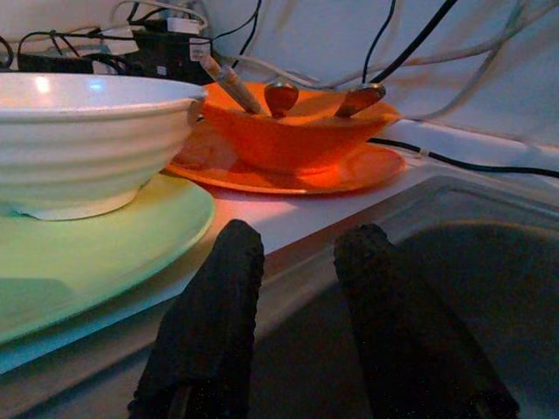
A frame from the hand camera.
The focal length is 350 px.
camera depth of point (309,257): 7 inches
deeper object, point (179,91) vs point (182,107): point (179,91)
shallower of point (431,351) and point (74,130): point (431,351)
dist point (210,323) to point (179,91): 8 inches
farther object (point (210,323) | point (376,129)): point (376,129)
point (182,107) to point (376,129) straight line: 6 inches
